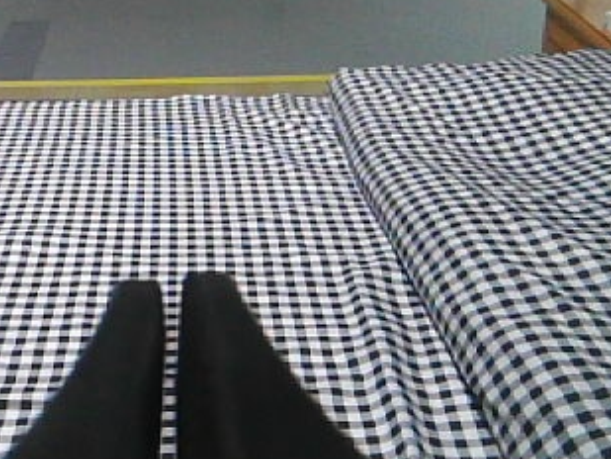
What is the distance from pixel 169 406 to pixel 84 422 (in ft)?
0.80

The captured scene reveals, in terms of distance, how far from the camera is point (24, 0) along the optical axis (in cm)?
381.0

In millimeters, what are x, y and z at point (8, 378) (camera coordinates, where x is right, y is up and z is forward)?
(-261, -133, 865)

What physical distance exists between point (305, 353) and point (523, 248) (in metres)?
0.23

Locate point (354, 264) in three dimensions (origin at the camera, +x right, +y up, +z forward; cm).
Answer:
(5.1, -3.6, 106.7)

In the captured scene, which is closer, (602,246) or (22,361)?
(22,361)

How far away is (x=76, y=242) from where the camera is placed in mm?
1085

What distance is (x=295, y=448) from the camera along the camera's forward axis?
0.273ft

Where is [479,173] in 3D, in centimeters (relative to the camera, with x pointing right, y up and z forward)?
(19.2, 6.5, 113.3)

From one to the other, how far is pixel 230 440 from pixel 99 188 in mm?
1153

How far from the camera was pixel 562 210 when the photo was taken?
105.0 cm

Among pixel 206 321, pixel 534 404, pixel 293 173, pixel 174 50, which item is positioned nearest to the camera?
pixel 206 321

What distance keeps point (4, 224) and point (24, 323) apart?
0.709ft

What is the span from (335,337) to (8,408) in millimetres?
305

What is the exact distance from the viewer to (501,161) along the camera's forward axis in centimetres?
117.3

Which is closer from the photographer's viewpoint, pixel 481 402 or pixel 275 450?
pixel 275 450

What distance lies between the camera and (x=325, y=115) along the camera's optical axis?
1.44 m

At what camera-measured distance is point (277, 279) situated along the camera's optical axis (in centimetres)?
103.3

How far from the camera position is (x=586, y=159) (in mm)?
1156

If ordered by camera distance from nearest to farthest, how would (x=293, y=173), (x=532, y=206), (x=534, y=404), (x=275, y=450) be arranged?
(x=275, y=450) → (x=534, y=404) → (x=532, y=206) → (x=293, y=173)

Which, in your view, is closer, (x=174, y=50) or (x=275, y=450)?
(x=275, y=450)

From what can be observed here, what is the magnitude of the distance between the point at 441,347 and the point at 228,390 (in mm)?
854

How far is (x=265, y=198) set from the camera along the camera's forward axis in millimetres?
1198
